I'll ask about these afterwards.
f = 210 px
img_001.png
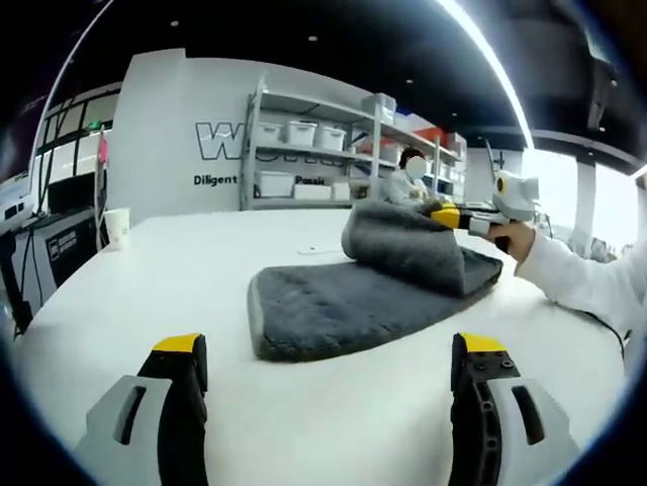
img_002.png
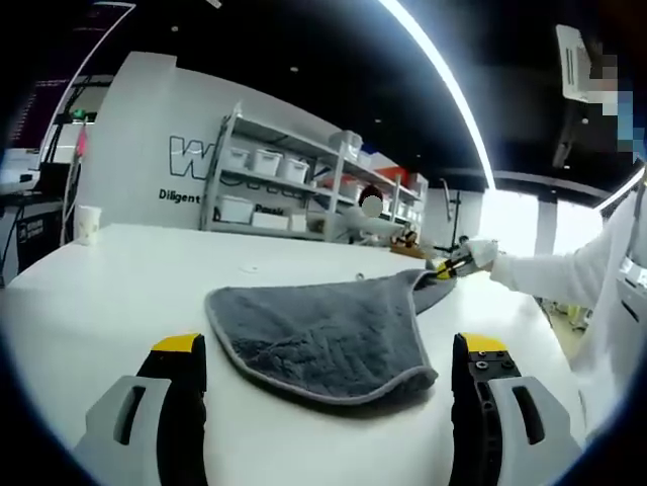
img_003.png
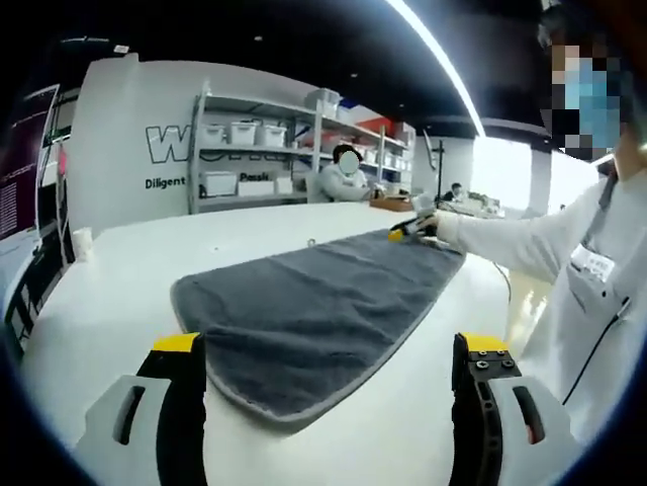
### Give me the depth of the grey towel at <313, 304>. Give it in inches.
11.8

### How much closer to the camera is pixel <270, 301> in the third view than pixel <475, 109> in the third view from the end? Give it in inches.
102.7

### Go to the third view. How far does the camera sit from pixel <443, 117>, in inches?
163.0

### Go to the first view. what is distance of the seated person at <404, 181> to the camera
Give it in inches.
65.7

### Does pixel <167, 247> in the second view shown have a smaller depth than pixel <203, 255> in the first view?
no

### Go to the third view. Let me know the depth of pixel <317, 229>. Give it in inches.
29.1

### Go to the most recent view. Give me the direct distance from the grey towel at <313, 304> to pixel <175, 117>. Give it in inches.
110.4

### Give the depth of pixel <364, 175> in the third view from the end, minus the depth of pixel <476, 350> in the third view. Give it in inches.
123.1

